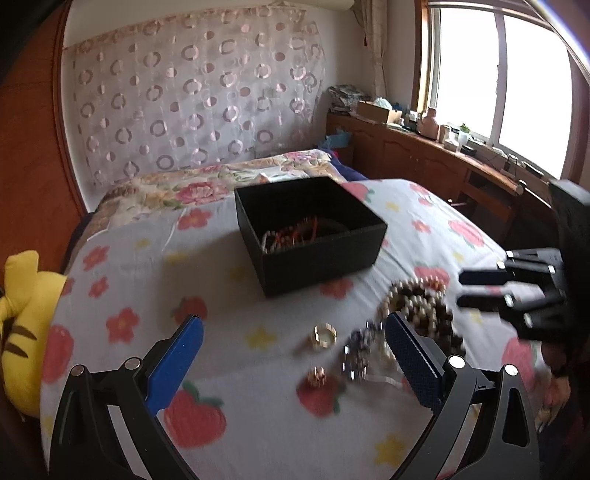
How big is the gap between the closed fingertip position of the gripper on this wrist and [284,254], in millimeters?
57

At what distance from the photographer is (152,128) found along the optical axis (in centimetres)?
139.9

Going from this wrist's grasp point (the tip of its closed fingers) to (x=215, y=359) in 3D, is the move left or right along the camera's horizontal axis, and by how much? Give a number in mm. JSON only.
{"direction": "left", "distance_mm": 62}

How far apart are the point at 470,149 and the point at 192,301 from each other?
68.60 inches

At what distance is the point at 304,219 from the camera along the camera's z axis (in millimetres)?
305

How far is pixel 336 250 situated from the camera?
0.199 metres

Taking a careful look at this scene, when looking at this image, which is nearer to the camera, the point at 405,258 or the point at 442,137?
the point at 405,258

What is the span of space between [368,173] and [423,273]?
1.726 metres

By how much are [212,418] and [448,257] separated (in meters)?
0.322

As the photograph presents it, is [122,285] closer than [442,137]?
Yes

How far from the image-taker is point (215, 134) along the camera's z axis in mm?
1700

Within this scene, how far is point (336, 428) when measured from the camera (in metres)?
0.119

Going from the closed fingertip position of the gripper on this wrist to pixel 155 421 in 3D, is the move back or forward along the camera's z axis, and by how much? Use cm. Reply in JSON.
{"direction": "back", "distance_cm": 9.1}

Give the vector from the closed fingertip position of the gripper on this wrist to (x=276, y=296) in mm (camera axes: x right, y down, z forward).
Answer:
(-16, 8, 79)

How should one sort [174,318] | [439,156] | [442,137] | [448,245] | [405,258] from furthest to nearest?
[442,137], [439,156], [448,245], [405,258], [174,318]

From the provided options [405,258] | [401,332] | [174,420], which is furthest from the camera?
[405,258]

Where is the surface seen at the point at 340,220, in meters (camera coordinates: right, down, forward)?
(0.058, -0.038, 0.282)

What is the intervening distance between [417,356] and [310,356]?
0.107 metres

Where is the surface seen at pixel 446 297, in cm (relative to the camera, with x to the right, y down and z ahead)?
(16.8, 5.1, 20.7)

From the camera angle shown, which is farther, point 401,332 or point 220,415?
point 220,415

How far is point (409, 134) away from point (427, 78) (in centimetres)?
75.7

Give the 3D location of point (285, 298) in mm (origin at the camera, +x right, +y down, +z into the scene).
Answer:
(-8, 43, 208)

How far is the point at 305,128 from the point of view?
1963 millimetres

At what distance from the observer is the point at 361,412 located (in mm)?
127

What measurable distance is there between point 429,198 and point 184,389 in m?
0.493

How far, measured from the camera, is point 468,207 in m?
0.947

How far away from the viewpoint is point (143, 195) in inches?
35.40
